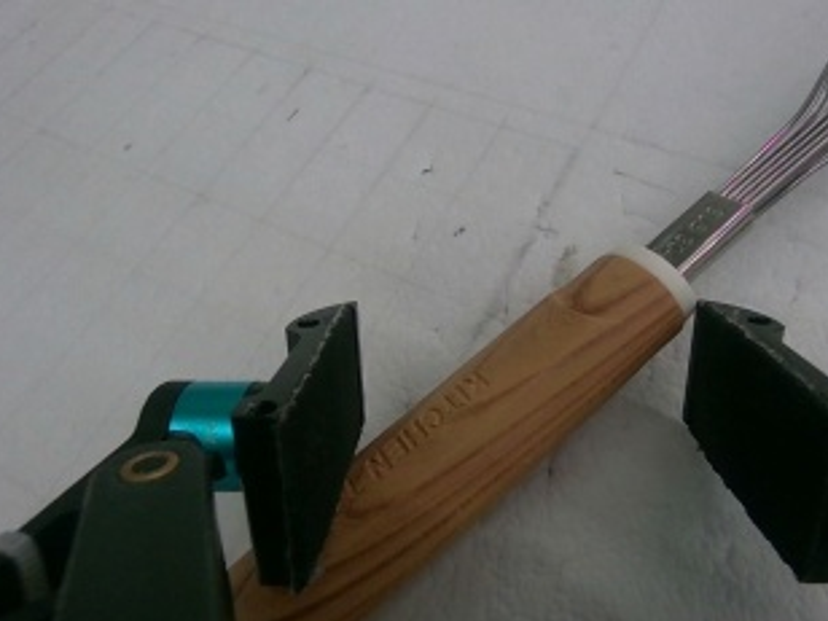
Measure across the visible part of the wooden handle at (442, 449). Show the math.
Physical span ≈ 1.7 cm
Endpoints: (411, 412), (491, 506)
Apparent span = √((491 − 411)² + (506 − 412)²) = 123 px
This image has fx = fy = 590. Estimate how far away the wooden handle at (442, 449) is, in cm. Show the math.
Distance from the camera = focal length × physical span ÷ apparent span = 590 × 1.7 ÷ 123 = 8.2 cm
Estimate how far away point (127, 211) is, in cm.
14.1
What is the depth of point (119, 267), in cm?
13.3
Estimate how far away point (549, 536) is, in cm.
9.5
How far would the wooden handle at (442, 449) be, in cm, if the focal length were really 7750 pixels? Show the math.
Distance from the camera = focal length × physical span ÷ apparent span = 7750 × 1.7 ÷ 123 = 107.1 cm
